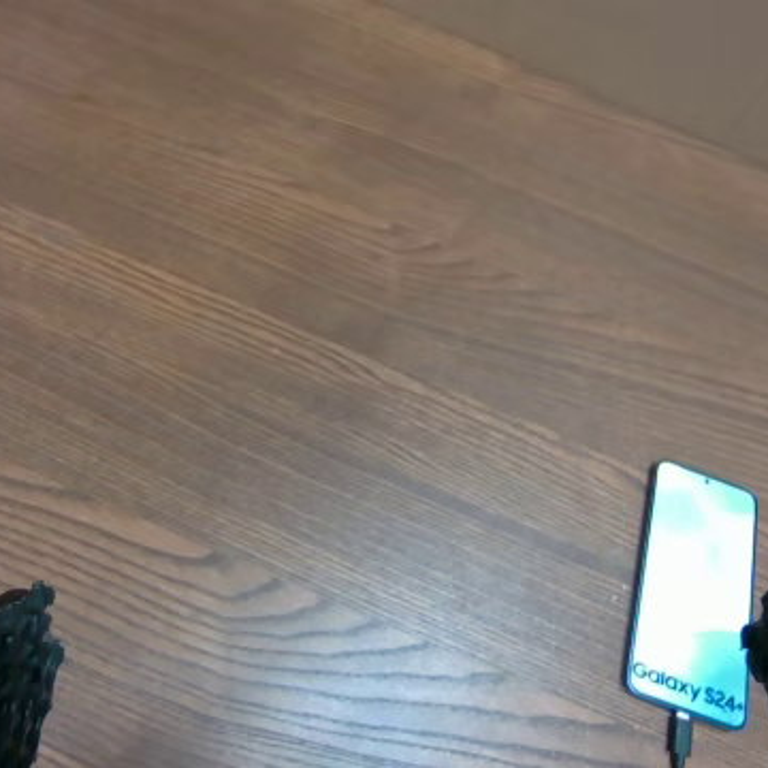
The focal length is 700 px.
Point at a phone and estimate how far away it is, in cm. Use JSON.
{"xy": [694, 596], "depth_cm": 43.7}
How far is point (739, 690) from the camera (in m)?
0.41
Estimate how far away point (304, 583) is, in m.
0.40
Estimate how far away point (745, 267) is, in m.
0.59
